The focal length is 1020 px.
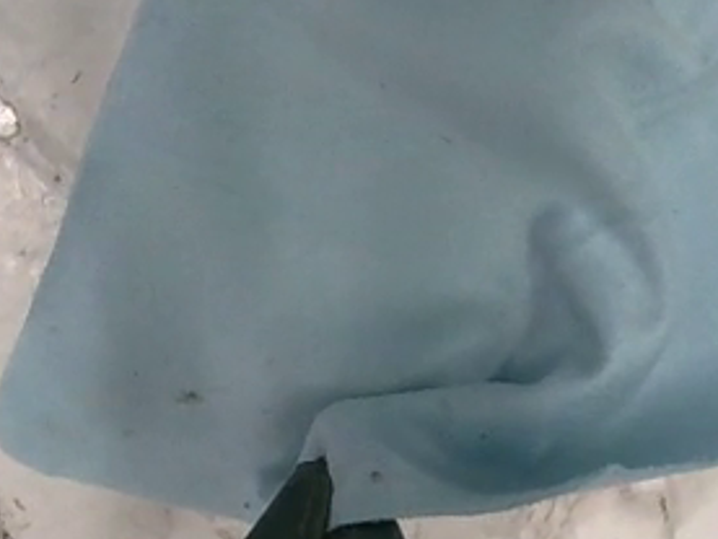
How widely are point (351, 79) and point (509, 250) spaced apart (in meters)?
0.03

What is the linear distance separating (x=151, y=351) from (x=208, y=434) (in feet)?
0.05

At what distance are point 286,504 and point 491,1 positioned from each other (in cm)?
6.6

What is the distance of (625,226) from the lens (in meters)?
0.14

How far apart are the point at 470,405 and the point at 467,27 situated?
0.05 m

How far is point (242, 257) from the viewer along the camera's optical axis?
0.14m

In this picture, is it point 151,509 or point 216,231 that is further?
point 151,509

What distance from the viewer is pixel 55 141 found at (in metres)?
0.13

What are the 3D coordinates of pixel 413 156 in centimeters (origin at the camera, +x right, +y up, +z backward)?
(0.7, 1.4, -13.4)

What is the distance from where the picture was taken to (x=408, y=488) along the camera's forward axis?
0.461 ft

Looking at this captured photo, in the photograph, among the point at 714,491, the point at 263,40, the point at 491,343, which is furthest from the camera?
the point at 714,491

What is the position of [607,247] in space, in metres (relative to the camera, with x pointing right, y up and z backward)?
(0.034, 0.003, -0.139)

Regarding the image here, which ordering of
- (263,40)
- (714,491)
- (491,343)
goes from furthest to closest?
(714,491) → (491,343) → (263,40)

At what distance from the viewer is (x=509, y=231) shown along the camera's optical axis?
139 millimetres

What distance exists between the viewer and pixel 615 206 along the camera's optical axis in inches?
5.39

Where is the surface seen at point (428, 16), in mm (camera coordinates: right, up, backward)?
(9, 30, -125)

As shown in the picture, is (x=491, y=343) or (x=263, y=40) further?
(x=491, y=343)

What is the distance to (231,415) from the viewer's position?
0.15 meters

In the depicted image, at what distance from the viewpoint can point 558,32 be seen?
127 mm

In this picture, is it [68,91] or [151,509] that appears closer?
[68,91]

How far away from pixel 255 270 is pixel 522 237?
37 millimetres

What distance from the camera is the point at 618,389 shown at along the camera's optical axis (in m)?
0.14

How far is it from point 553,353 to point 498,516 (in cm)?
4.0
